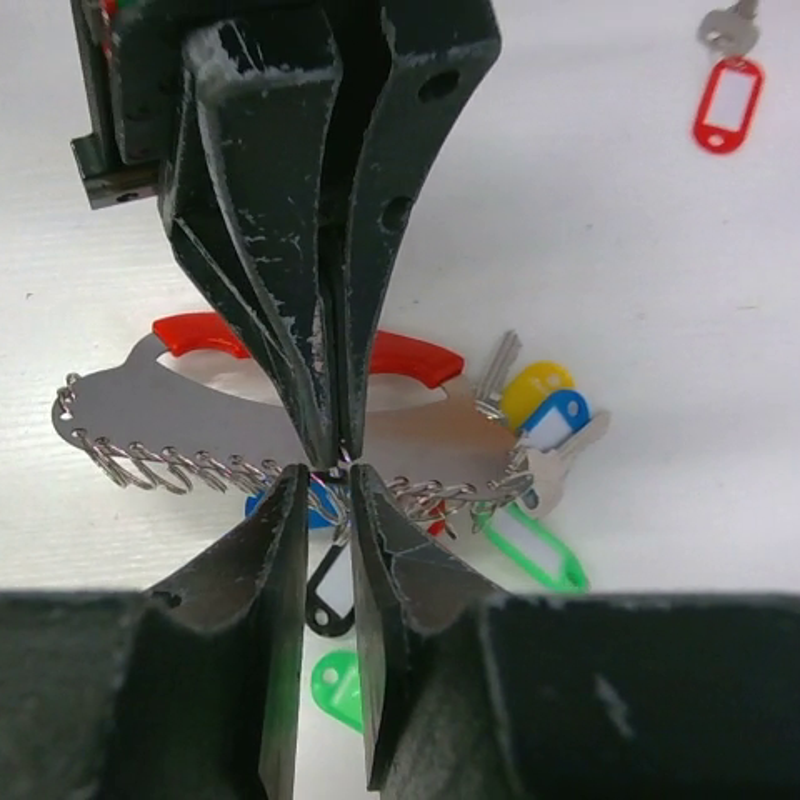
[request] Copying the photo's arrangement of the green-tagged key at (335,674) and the red-tagged key at (735,79) onto a shelf, which side would the green-tagged key at (335,674) occupy, left or right?
[reply] Left.
[request] Which side of the red-tagged key at (735,79) is the inner side, facing the green-tagged key at (335,674), in the image, right or left?
[reply] Left.
